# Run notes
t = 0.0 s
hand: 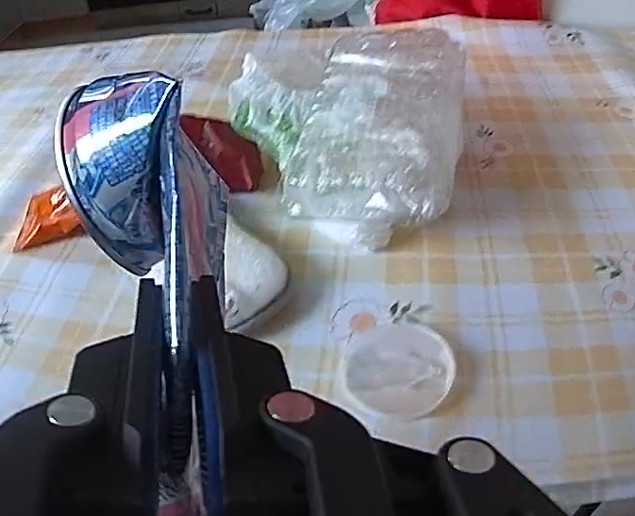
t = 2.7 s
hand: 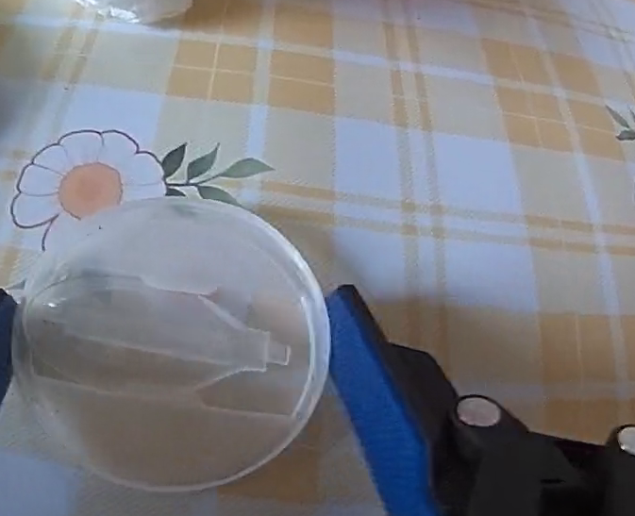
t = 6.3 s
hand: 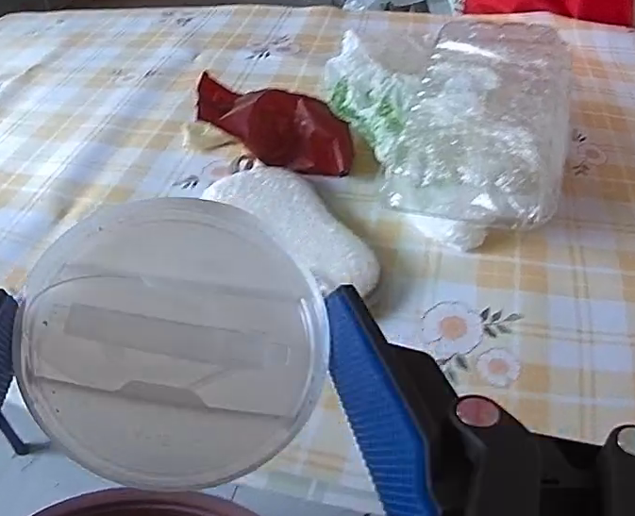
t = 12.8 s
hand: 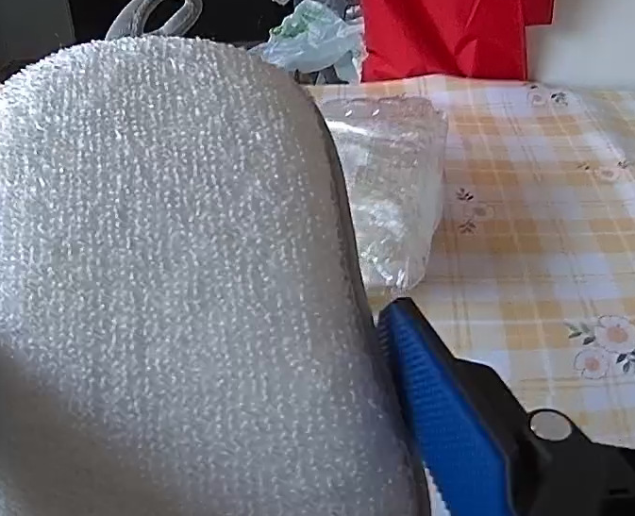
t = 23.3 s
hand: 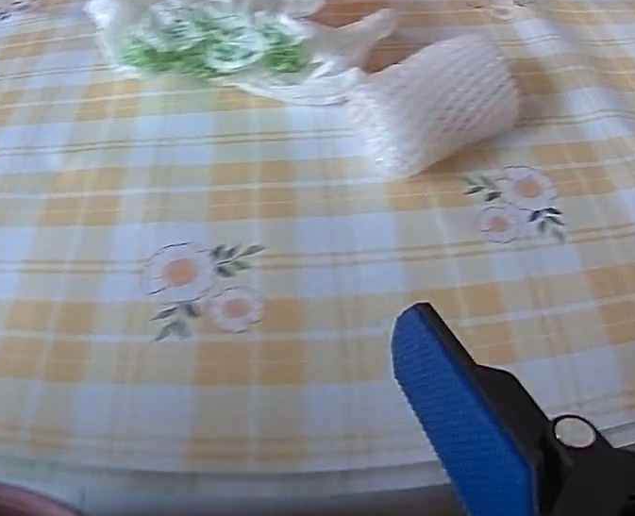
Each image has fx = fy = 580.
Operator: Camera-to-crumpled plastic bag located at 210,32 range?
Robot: About 34.6 cm
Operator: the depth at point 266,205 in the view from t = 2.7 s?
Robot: About 14.5 cm
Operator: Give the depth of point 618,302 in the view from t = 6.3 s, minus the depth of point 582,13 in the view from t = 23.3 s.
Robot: -14.1 cm
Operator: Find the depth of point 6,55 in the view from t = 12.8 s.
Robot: About 205.7 cm
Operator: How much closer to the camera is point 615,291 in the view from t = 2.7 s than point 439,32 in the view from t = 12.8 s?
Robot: 53.5 cm
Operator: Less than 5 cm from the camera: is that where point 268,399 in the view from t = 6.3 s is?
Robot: Nope
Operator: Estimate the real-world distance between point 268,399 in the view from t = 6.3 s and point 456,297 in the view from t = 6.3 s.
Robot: About 26.4 cm
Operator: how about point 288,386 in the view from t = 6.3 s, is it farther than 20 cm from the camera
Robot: Nope
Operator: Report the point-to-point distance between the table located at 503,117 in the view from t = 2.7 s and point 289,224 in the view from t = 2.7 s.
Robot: About 8.2 cm
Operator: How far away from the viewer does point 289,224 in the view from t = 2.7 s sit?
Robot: About 14.4 cm
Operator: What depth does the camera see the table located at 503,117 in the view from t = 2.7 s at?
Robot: About 17.6 cm
